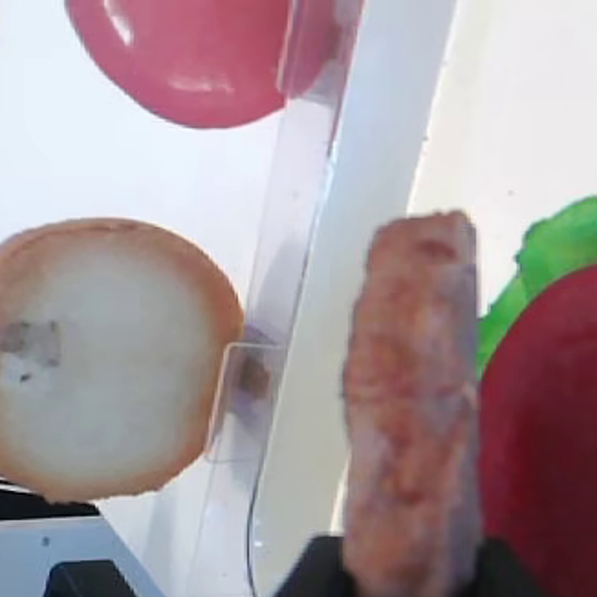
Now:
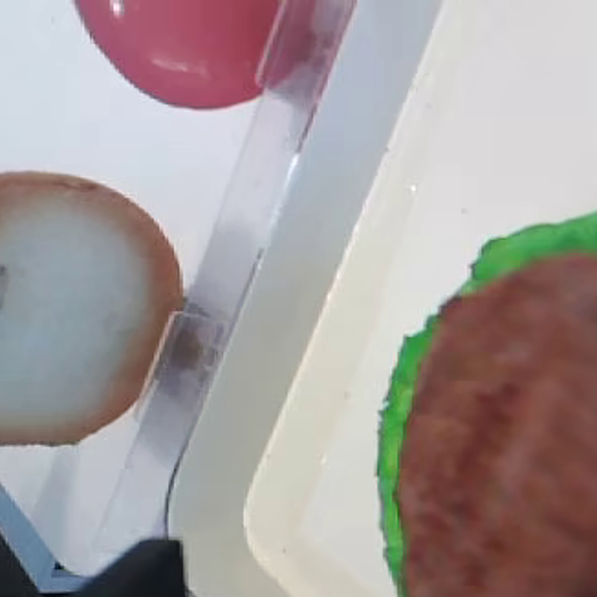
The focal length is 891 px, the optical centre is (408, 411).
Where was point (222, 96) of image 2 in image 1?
[246, 110]
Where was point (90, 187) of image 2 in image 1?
[130, 227]
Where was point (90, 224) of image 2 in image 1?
[136, 265]
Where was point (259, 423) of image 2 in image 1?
[330, 450]
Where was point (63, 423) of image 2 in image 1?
[142, 471]
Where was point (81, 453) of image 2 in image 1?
[176, 492]
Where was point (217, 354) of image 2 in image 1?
[275, 383]
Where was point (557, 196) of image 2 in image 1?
out of view
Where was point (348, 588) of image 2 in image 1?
out of view
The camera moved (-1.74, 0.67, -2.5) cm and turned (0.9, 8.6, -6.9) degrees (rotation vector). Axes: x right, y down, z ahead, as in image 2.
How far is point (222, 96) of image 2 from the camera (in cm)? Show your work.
Same point in image 1: (246, 110)
Lens distortion: small
Without the rotation = (246, 110) rotated by (-0.9, -8.6, 6.9) degrees = (143, 89)
Shift in x = 143 - 222 = -79 px
Pixels from centre = 143 - 408 = -265 px
Depth = (focal length * move right - pixels from centre * move ahead) / shift = (891 * (-1.74) - (-265) * (-2.5)) / (-79) = (-1550.34 - 662.5) / (-79) = -2212.84 / (-79) = 28.0 cm
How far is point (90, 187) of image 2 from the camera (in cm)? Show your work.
Same point in image 1: (130, 227)
Lens distortion: small
Without the rotation = (130, 227) rotated by (-0.9, -8.6, 6.9) degrees = (2, 189)
Shift in x = 2 - 90 = -88 px
Pixels from centre = 2 - 408 = -406 px
Depth = (focal length * move right - pixels from centre * move ahead) / shift = (891 * (-1.74) - (-406) * (-2.5)) / (-88) = (-1550.34 - 1015) / (-88) = -2565.34 / (-88) = 29.2 cm
